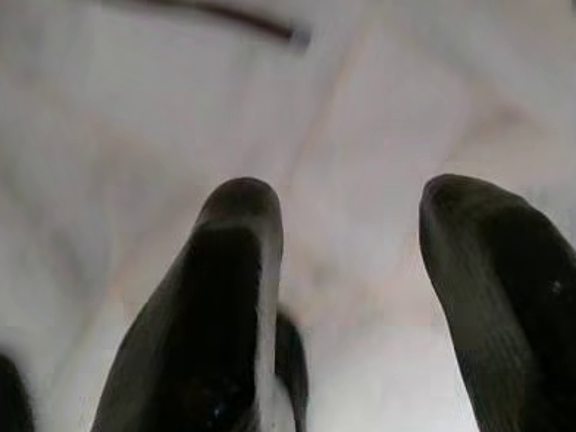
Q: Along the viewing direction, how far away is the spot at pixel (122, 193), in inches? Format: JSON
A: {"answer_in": 26.6}
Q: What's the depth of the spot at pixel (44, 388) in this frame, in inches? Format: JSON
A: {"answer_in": 26.4}
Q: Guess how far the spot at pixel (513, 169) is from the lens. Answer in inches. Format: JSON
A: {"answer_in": 25.7}
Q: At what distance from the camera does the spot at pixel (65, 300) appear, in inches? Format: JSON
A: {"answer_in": 26.5}
